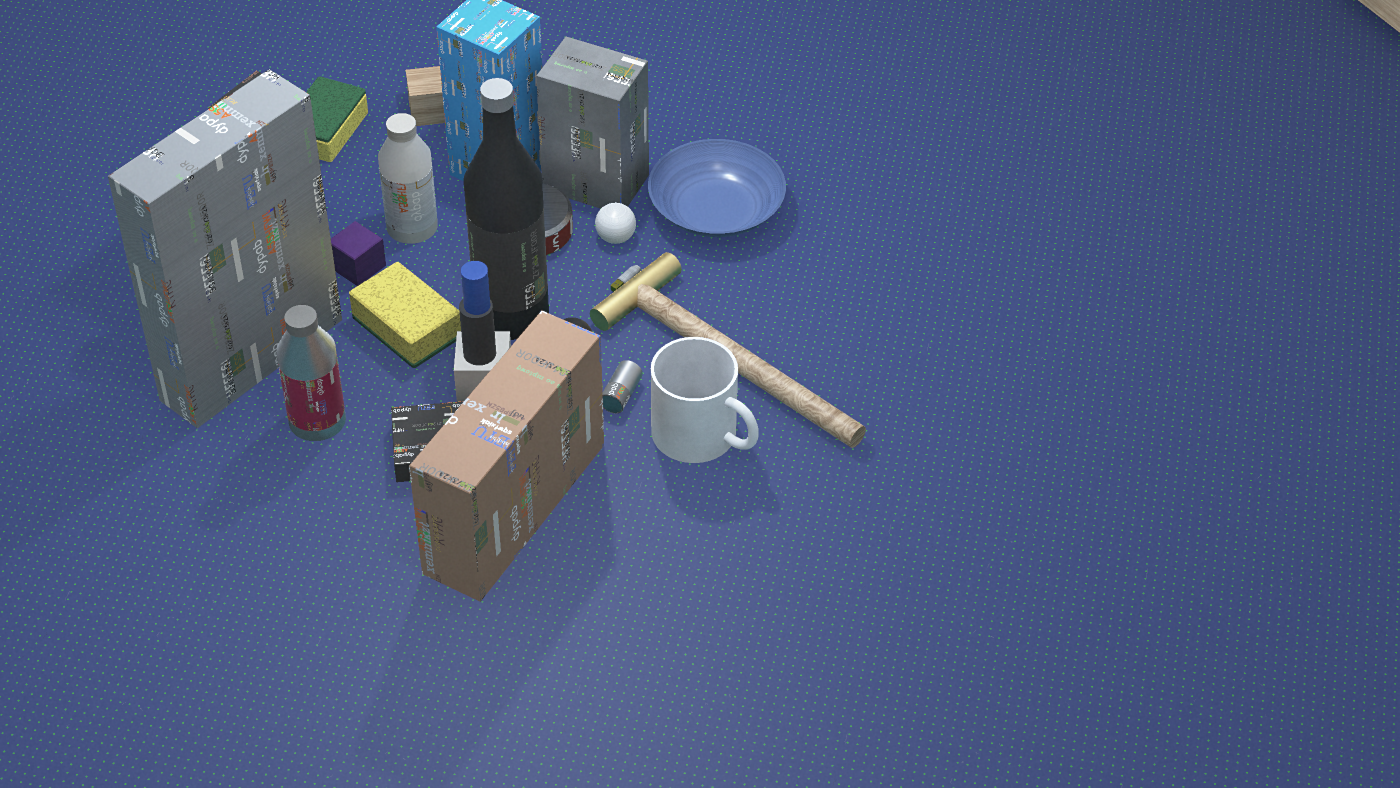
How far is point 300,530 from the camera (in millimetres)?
2318

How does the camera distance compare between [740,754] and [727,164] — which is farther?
[727,164]

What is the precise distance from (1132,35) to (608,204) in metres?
0.677

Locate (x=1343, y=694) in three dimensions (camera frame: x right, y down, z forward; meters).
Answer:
(0.577, 0.270, 2.202)

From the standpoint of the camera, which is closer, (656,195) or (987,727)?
(987,727)

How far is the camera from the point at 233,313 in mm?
2354

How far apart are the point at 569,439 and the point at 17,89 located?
0.860m

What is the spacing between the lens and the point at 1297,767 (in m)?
2.150

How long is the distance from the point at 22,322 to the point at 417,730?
0.662m

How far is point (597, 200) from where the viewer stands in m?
2.607

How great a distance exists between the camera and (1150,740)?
2.167 metres

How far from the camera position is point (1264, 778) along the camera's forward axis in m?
2.142

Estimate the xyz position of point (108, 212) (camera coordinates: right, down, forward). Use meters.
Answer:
(-0.628, -0.193, 2.605)

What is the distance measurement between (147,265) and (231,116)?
0.157 m

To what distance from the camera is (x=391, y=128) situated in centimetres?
248.3

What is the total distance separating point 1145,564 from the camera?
230.0cm

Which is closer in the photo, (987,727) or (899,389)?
(987,727)
